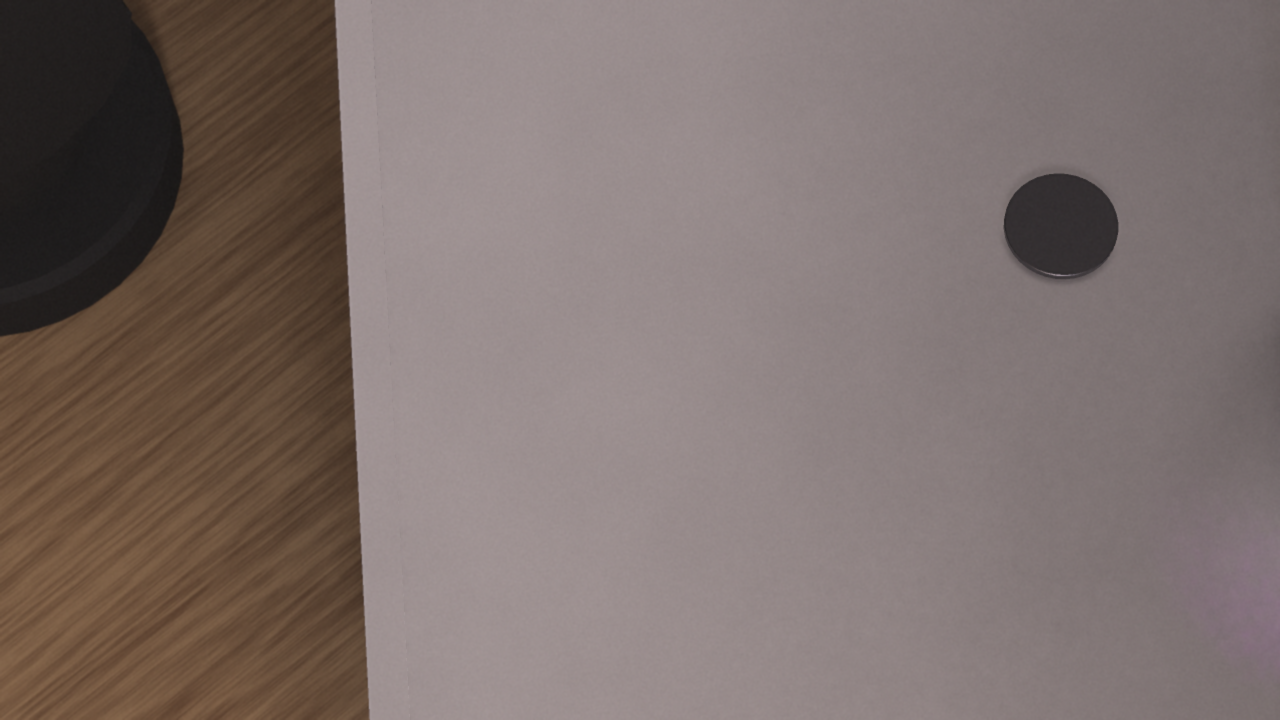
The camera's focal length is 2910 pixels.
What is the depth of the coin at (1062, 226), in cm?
64.4
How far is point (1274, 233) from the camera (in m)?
0.643
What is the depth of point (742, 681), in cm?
60.5
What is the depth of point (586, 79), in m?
0.661
